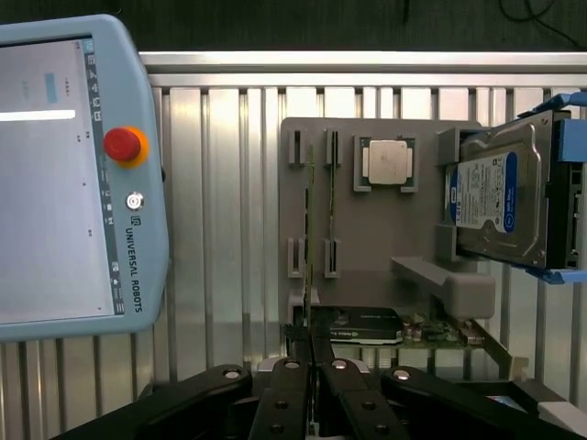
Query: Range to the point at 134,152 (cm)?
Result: Its depth is about 31.6 cm.
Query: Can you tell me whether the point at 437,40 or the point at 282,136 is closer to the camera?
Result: The point at 282,136 is nearer the lens.
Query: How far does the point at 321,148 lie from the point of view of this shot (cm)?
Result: Somewhere near 36.8 cm.
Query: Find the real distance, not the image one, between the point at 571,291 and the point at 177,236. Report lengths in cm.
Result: I get 43.0 cm.
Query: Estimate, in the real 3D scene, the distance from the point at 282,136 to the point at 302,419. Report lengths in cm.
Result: 32.1 cm
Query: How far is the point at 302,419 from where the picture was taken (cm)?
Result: Close to 7.7 cm.
